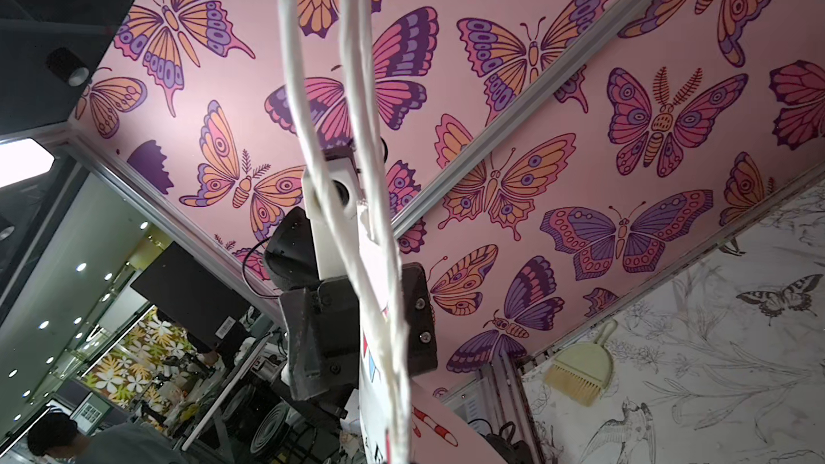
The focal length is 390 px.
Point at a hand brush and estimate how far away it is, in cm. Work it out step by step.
Position in the image: (580, 373)
Edge pixels: (568, 396), (608, 321)
Size in pixels = sqrt((608 - 568)**2 + (396 - 321)**2) = 85 px
Actual size ~ 15.1 cm
Distance from the camera = focal length * actual size / size in pixels = 390 * 15.1 / 85 = 69.3 cm
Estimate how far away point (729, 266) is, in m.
0.616
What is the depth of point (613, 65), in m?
0.611
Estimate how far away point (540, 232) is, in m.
0.740
